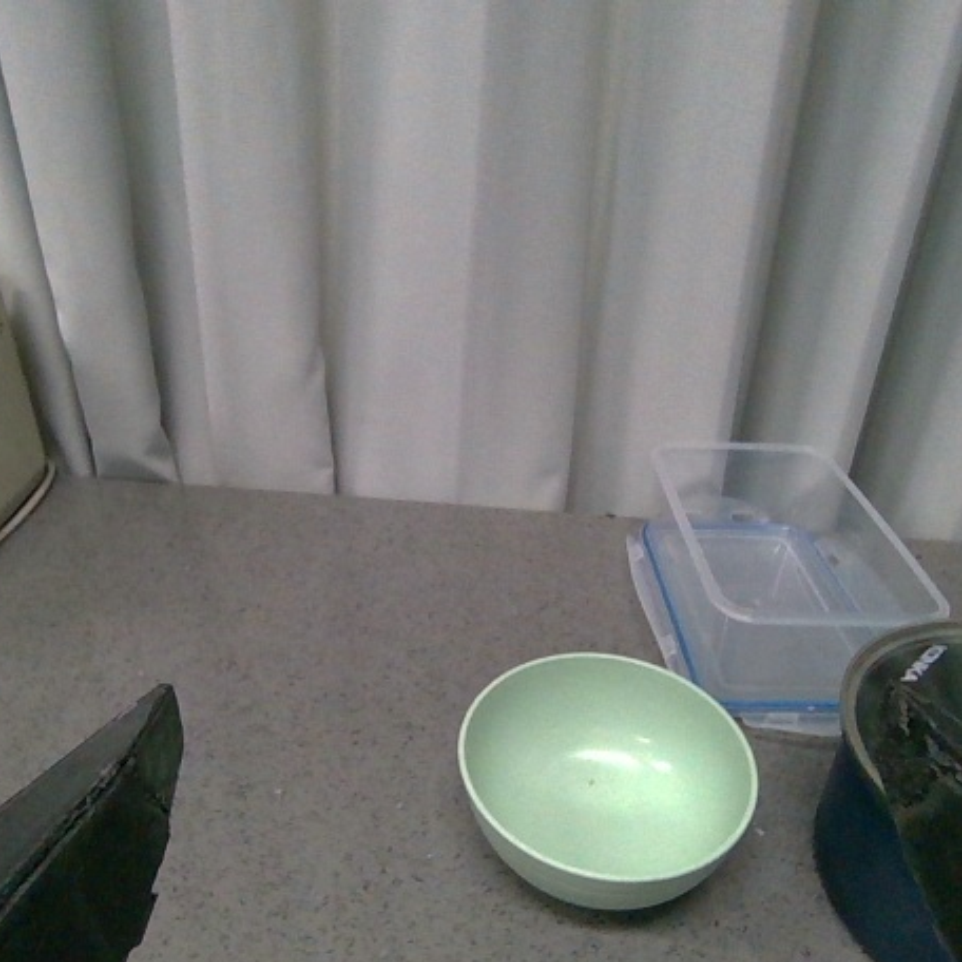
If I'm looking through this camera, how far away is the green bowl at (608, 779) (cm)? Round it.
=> Estimated at 43 cm.
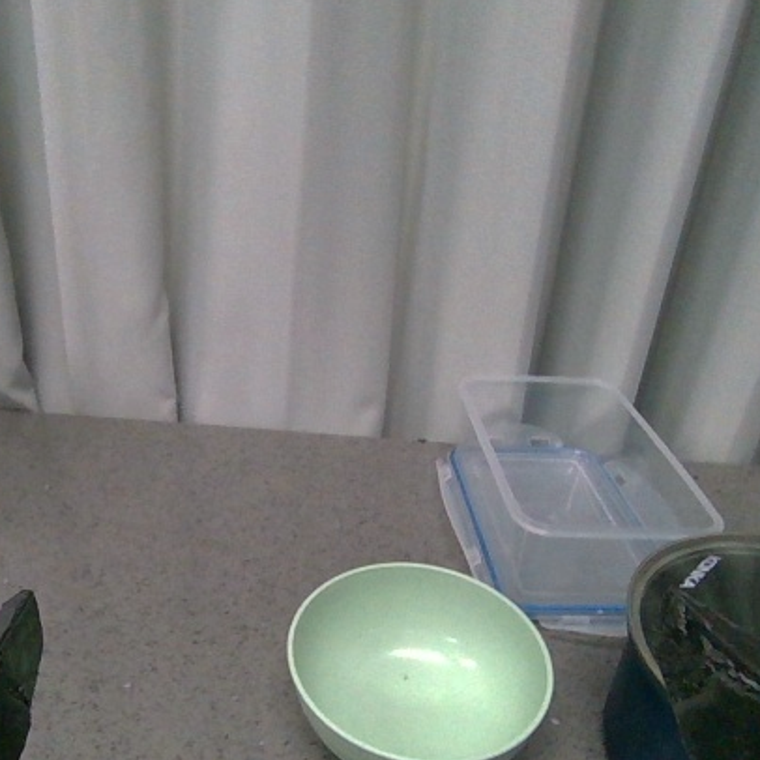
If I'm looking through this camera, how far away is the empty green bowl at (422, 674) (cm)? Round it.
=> Estimated at 43 cm.
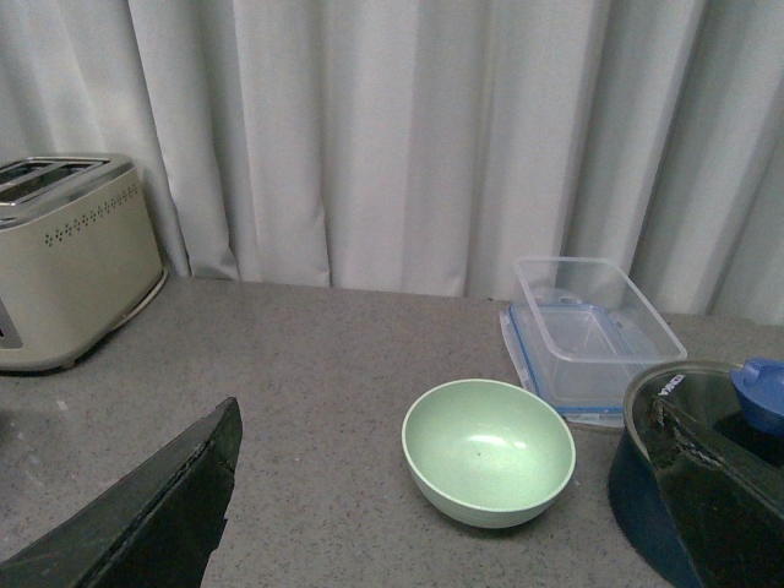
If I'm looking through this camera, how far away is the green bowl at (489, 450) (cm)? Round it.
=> Estimated at 43 cm.
